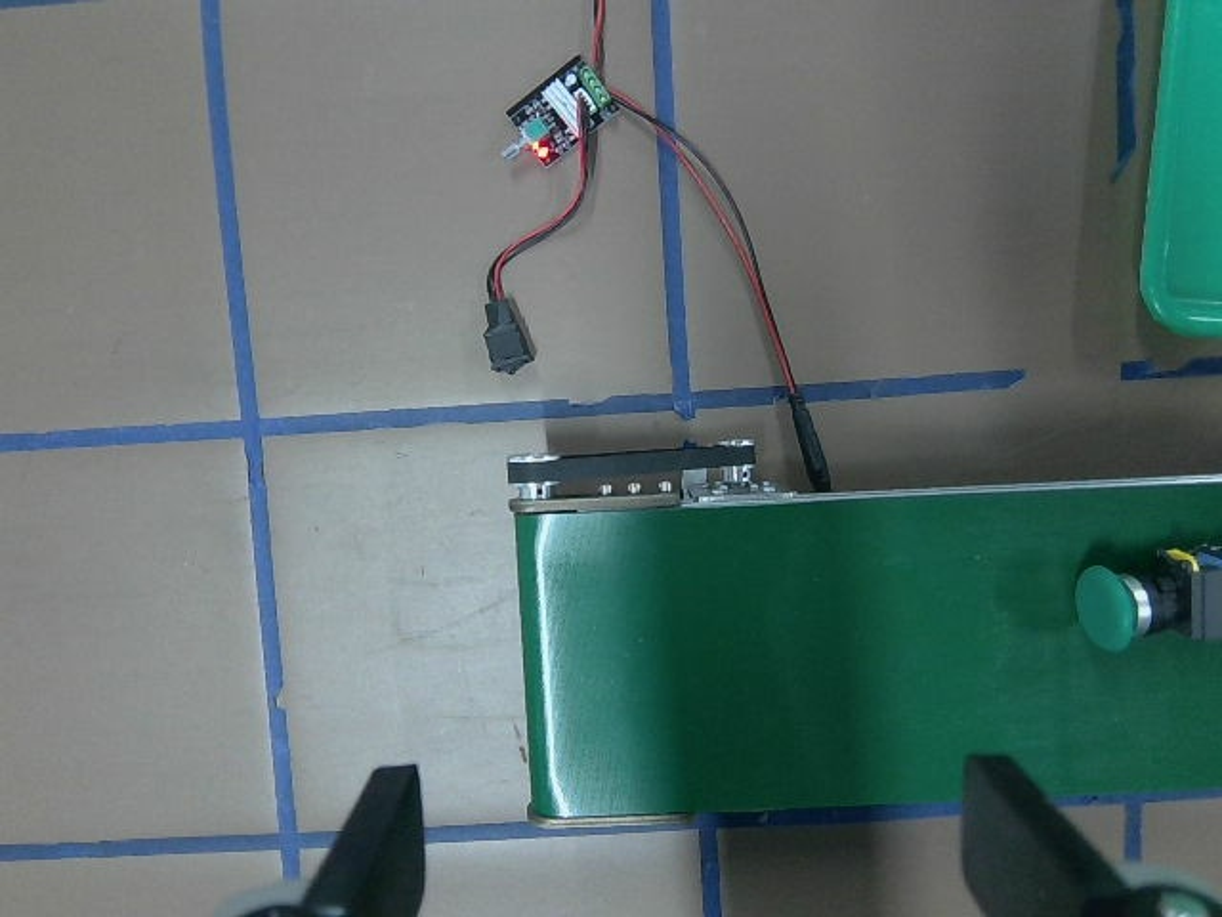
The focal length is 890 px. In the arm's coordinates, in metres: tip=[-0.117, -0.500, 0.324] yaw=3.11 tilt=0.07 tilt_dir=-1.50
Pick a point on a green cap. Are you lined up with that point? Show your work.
Green cap: at (1104, 600)
Where the gripper would land: (651, 562)
Gap right in the image: about 0.207 m
Gap up in the image: about -0.019 m
Image right, in the arm's axes = (cos(yaw), sin(yaw)) = (cos(3.11), sin(3.11)) = (-1.000, 0.032)
Image up, in the arm's axes = (-sin(yaw), cos(yaw)) = (-0.032, -1.000)
Move = gap right * image right + gap up * image up = 0.207 * (-1.000, 0.032) + (-0.019) * (-0.032, -1.000) = (-0.206, 0.026) m
New position = tip + move = (-0.117, -0.500) + (-0.206, 0.026) = (-0.323, -0.474) m
Length of the move = sqrt((-0.206)^2 + 0.026^2) = 0.208 m
Lined up (within 0.02 m)? 0.208 >= 0.02, so no
